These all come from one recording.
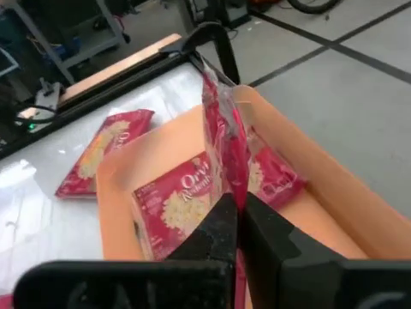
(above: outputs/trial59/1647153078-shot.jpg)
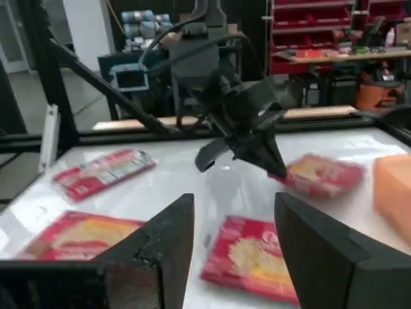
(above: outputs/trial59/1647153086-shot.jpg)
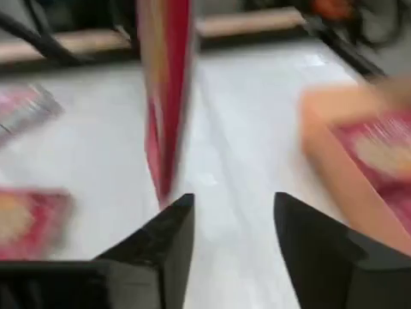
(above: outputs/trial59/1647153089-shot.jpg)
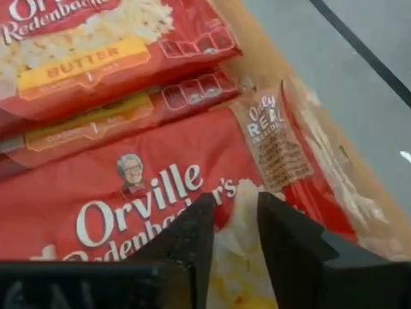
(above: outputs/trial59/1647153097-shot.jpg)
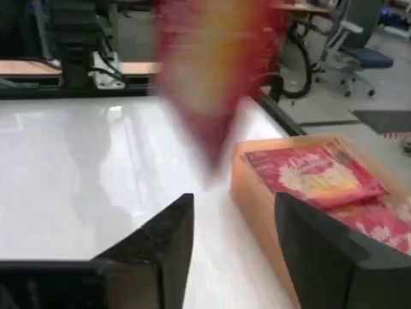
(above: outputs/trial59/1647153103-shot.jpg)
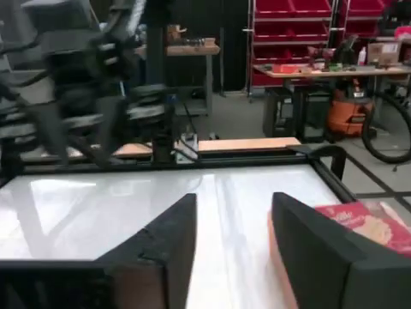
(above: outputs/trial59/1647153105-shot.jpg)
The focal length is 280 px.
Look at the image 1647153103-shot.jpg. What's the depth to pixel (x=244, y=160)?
0.33 metres
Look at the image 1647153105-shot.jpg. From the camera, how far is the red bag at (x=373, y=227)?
0.36 metres
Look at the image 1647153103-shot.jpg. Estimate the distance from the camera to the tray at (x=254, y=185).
0.31 metres
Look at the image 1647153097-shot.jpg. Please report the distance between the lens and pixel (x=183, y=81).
0.13 metres
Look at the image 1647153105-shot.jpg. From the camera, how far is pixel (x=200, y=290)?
0.36 metres
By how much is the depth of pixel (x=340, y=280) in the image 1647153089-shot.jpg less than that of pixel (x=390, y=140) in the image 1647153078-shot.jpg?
1.19 metres
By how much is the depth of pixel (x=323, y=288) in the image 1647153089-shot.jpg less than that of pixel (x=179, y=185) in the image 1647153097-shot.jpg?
0.04 metres
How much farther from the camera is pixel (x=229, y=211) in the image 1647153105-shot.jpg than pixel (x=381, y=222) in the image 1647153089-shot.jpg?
0.30 metres
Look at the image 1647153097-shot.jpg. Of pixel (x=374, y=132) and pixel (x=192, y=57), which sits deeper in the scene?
pixel (x=374, y=132)
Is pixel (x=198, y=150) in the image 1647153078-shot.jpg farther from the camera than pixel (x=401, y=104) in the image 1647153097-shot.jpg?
nope
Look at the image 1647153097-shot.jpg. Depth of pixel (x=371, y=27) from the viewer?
1.51 metres
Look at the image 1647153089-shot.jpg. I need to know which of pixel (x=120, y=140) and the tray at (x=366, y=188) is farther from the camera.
pixel (x=120, y=140)
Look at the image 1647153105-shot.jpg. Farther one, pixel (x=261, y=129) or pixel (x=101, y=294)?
pixel (x=261, y=129)
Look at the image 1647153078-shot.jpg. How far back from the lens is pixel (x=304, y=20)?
2.31 metres
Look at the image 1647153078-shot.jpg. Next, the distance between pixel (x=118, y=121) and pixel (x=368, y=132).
1.28 metres
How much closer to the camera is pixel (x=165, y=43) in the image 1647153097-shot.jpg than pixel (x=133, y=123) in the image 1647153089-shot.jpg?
0.27 metres
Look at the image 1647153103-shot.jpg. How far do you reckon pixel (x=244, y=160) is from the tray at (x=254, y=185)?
0.03 metres
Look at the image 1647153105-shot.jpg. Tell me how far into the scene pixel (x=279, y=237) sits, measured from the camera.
0.09 metres
